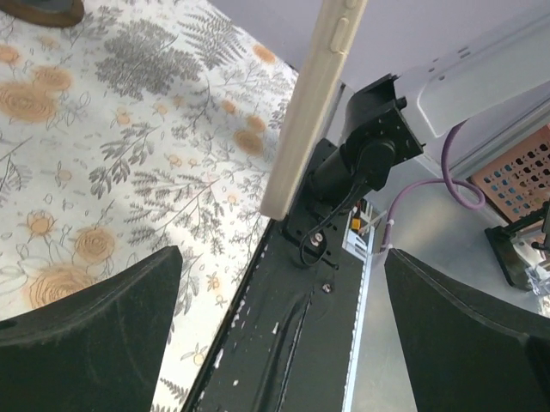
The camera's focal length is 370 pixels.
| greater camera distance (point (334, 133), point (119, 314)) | Point (334, 133) |
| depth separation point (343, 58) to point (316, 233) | 10.5 inches |
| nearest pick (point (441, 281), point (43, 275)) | Point (441, 281) |
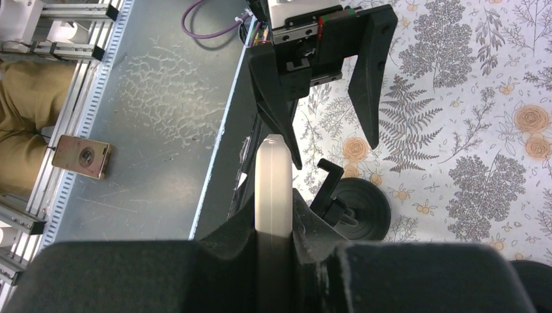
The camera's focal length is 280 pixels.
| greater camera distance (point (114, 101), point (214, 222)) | Point (114, 101) |
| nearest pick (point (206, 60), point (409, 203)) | Point (409, 203) |
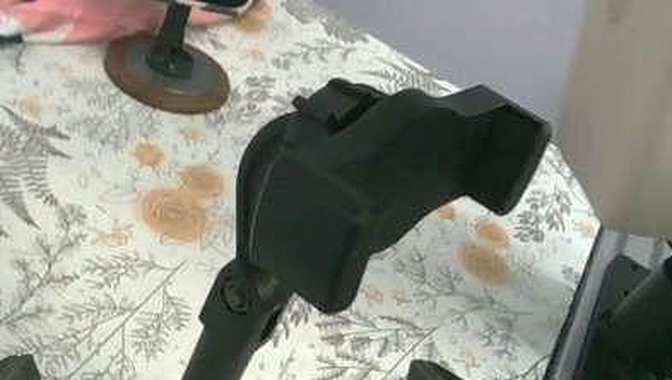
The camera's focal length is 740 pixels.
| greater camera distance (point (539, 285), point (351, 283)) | Point (539, 285) |
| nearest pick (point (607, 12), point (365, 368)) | Point (607, 12) |
